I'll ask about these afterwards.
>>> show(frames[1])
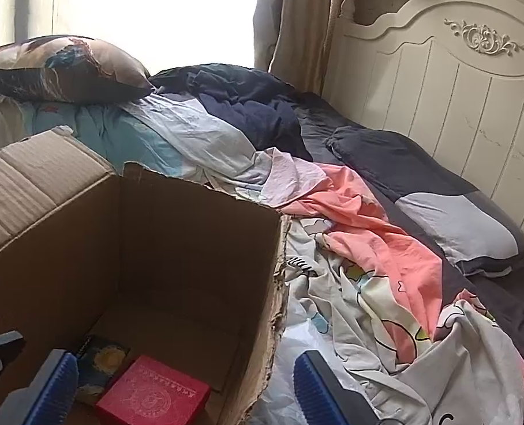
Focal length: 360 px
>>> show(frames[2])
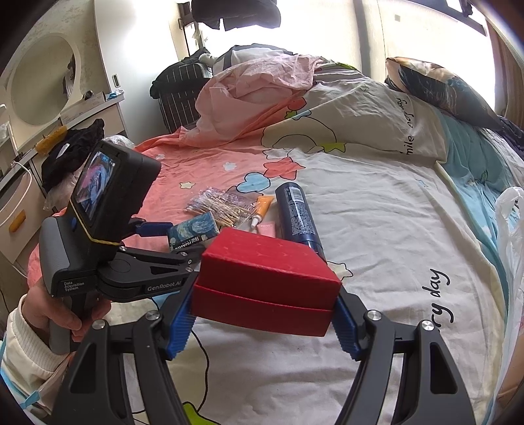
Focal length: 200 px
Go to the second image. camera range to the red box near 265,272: 3.5 inches
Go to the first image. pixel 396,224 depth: 27.4 inches
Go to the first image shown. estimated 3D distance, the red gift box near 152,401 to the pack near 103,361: 2.5 inches
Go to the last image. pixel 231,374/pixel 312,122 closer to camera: pixel 231,374
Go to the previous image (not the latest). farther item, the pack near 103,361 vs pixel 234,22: pixel 234,22
